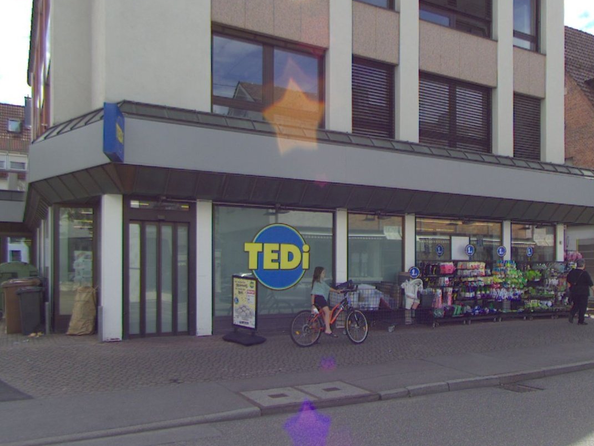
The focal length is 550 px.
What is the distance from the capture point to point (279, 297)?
37.3 ft

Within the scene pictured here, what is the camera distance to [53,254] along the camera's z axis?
11232mm

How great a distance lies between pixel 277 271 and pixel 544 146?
901 cm

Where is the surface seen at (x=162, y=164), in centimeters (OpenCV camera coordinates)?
(-226, -93, 943)

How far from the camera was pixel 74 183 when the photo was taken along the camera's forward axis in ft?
33.7

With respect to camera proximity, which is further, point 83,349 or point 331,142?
point 331,142

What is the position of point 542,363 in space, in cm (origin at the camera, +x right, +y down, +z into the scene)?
(390, 213, 834)

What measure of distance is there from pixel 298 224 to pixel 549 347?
5460mm

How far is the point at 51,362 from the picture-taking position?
26.0 feet

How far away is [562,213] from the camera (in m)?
14.5

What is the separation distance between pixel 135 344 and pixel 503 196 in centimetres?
911

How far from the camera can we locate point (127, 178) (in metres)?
9.35

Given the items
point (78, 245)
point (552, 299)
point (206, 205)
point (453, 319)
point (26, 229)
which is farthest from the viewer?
point (26, 229)

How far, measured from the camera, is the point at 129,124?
9.20 metres

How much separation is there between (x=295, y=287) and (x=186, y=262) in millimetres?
2370

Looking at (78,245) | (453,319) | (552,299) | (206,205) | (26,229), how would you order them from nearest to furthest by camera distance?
1. (206,205)
2. (78,245)
3. (453,319)
4. (552,299)
5. (26,229)

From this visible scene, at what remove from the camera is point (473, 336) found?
10722mm

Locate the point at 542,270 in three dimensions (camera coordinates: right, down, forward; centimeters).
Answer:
(662, 122, 1439)

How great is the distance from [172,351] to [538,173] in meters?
9.96

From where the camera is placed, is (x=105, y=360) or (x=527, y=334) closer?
(x=105, y=360)

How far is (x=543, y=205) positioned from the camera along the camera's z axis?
1398 cm

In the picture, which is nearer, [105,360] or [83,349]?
[105,360]

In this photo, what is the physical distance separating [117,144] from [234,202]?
272 cm
